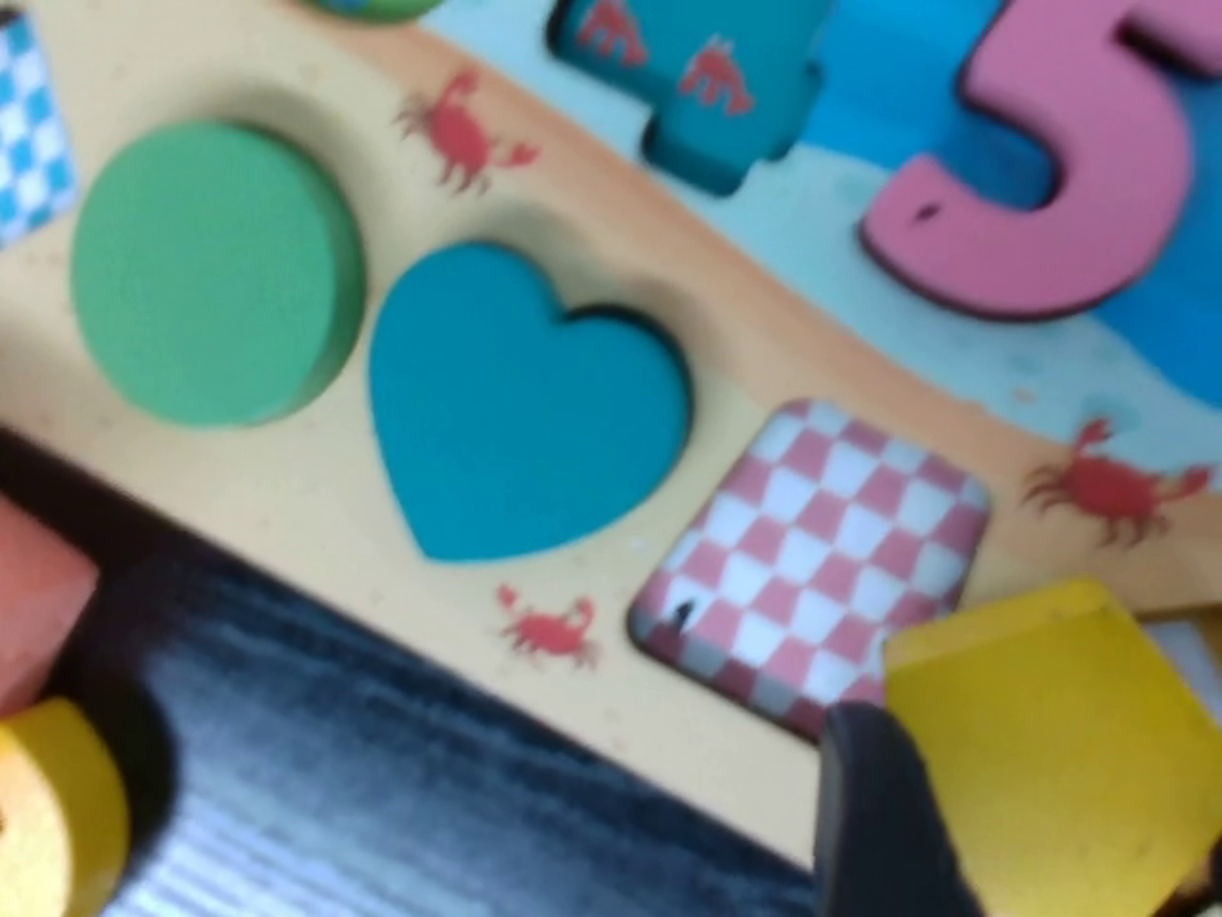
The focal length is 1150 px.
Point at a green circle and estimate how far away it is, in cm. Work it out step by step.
Position in the image: (210, 268)
Edges: (217, 123), (217, 425)
Size in pixels = 425 − 123 = 302 px
Real size ≈ 2.3 cm
Depth = focal length × real size / size in pixels = 1150 × 2.3 / 302 = 8.8 cm
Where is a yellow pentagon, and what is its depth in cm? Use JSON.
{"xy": [1051, 755], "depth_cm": 8.5}
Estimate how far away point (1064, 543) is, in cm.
8.9
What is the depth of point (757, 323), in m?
0.089
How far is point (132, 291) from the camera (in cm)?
9.2
